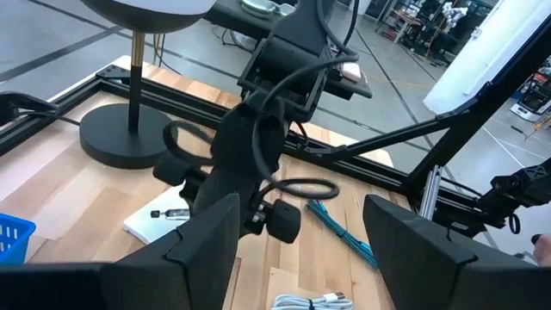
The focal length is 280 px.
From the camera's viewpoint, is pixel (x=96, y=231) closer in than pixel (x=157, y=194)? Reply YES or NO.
YES

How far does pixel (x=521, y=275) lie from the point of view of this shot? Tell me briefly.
Pixel (x=521, y=275) appears at a camera distance of 4.5 centimeters.

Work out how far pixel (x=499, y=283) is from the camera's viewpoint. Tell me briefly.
Pixel (x=499, y=283) appears at a camera distance of 4.9 centimeters.

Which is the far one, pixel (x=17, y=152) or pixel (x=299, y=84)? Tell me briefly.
Between pixel (x=17, y=152) and pixel (x=299, y=84), the object deeper in the scene is pixel (x=17, y=152).

